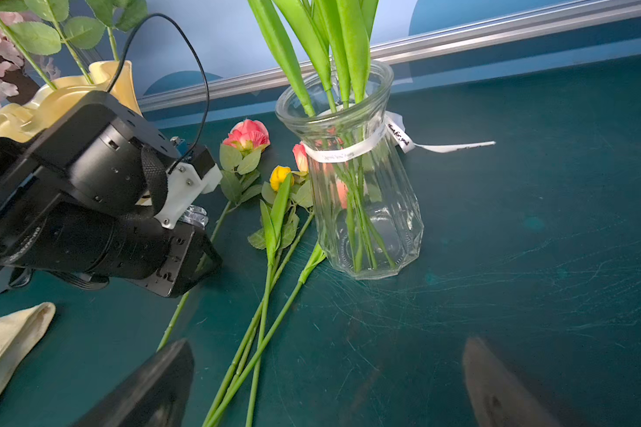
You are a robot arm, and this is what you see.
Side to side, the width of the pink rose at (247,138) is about 7.1 cm.
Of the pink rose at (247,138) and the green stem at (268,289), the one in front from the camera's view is the green stem.
